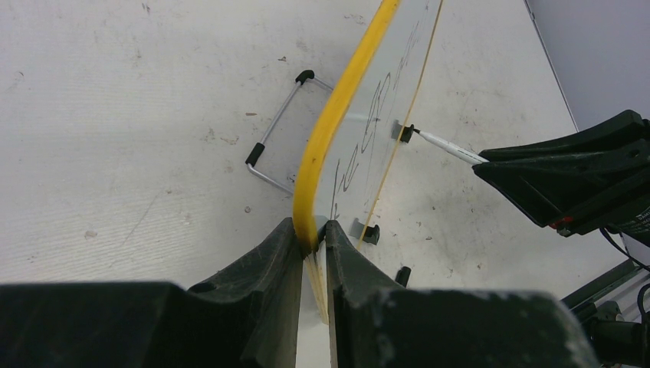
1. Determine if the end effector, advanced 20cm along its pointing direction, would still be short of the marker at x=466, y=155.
Nope.
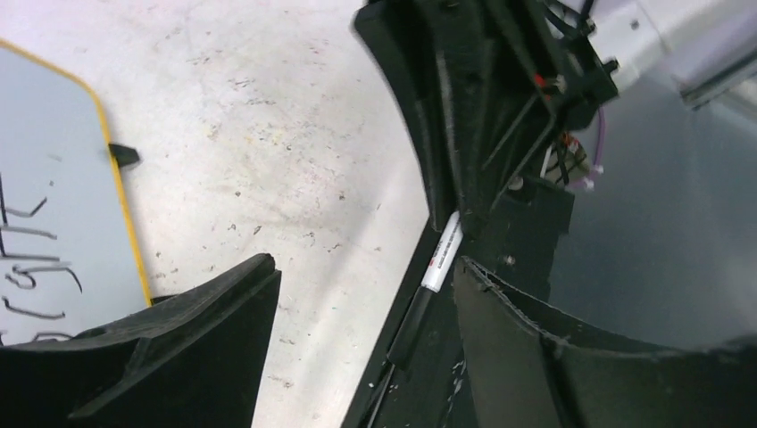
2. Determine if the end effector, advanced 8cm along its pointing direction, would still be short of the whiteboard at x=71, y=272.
Nope.
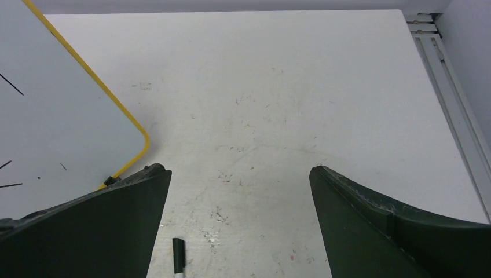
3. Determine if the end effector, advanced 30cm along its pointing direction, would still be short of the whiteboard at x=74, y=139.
Nope.
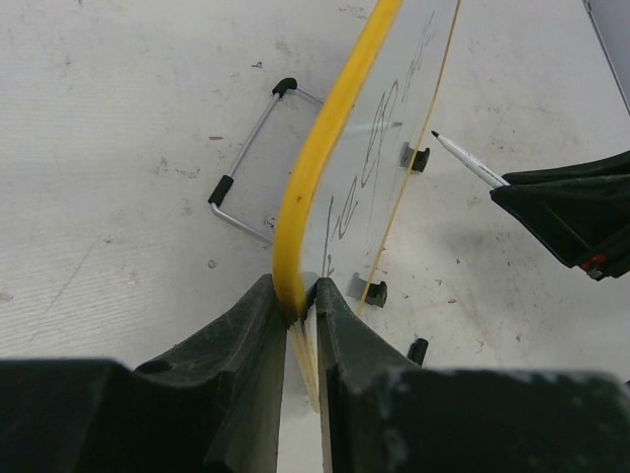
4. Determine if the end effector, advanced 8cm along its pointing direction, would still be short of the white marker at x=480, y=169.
Yep.
